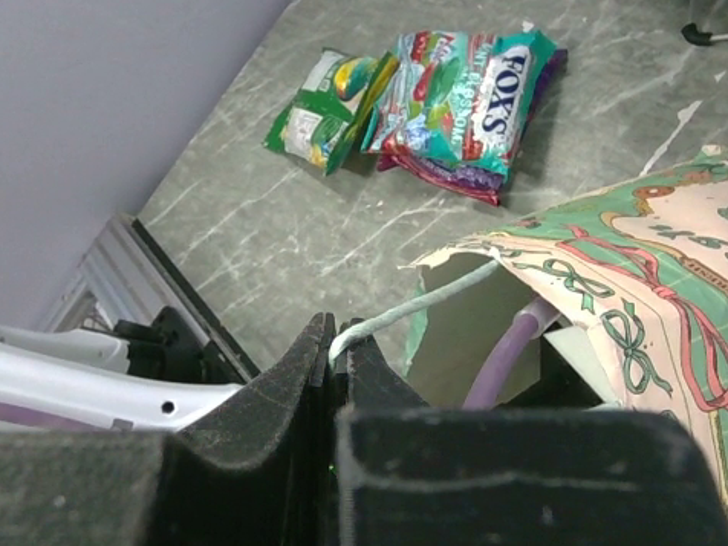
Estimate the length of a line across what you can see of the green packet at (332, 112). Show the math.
Actual size ≈ 12.4 cm
Edge pixels: (301, 158), (371, 57)
Size in the image = √((371 - 301)² + (158 - 57)²) = 123 px
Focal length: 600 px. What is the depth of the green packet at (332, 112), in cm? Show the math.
Depth = focal length × actual size / size in the image = 600 × 12.4 / 123 = 60.5 cm
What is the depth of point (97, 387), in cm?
26.3
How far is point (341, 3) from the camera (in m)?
0.719
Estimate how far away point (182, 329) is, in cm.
68.7
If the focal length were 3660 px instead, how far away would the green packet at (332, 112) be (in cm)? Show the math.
Depth = focal length × actual size / size in the image = 3660 × 12.4 / 123 = 369.0 cm
